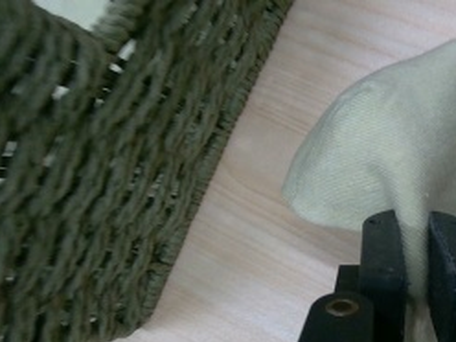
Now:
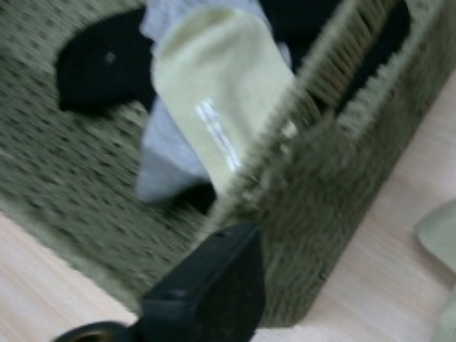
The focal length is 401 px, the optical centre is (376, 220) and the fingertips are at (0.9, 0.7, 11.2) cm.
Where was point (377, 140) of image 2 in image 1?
[184, 43]
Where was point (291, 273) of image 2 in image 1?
[79, 267]
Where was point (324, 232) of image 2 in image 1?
[123, 200]
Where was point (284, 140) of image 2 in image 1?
out of view
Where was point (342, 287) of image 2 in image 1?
[197, 271]
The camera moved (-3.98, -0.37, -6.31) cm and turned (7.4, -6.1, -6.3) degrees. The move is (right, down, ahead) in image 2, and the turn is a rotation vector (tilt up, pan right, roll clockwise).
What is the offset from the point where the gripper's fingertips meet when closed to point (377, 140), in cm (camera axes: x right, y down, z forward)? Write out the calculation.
Match in image 1: (184, 43)
Lens distortion: small
With the camera's turn undone = (184, 43) rotated by (-7.4, 6.1, 6.3) degrees = (258, 92)
Shift in x = 258 − 377 = -119 px
Pixels from centre = 258 − 376 = -118 px
Depth = (focal length × move right − pixels from centre × move ahead) ÷ shift = (401 × (-3.98) − (-118) × (-6.31)) ÷ (-119) = (-1595.98 − 744.58) ÷ (-119) = -2340.56 ÷ (-119) = 19.7 cm
Right of the camera = (x − centre x) × depth ÷ focal length = (377 − 376) × 19.7 ÷ 401 = 0.0 cm
Down from the camera = (y − centre y) × depth ÷ focal length = (140 − 220) × 19.7 ÷ 401 = -3.9 cm
From the fingertips = (right, down, depth) − fingertips = (0.0, -3.9, 19.7) − (0.9, 0.7, 11.2) = (-0.9, -4.6, 8.5) cm
Would the fingertips close on that exact spot? no
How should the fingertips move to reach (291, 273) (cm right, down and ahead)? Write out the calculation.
Match in image 1: (79, 267)
Lens distortion: small
With the camera's turn undone = (79, 267) rotated by (-7.4, 6.1, 6.3) degrees = (130, 286)
Shift in x = 130 − 291 = -161 px
Pixels from centre = 130 − 376 = -246 px
Depth = (focal length × move right − pixels from centre × move ahead) ÷ shift = (401 × (-3.98) − (-246) × (-6.31)) ÷ (-161) = (-1595.98 − 1552.26) ÷ (-161) = -3148.24 ÷ (-161) = 19.6 cm
Right of the camera = (x − centre x) × depth ÷ focal length = (291 − 376) × 19.6 ÷ 401 = -4.2 cm
Down from the camera = (y − centre y) × depth ÷ focal length = (273 − 220) × 19.6 ÷ 401 = 2.6 cm
From the fingertips = (right, down, depth) − fingertips = (-4.2, 2.6, 19.6) − (0.9, 0.7, 11.2) = (-5.1, 1.9, 8.4) cm
Would the fingertips close on that exact spot? no
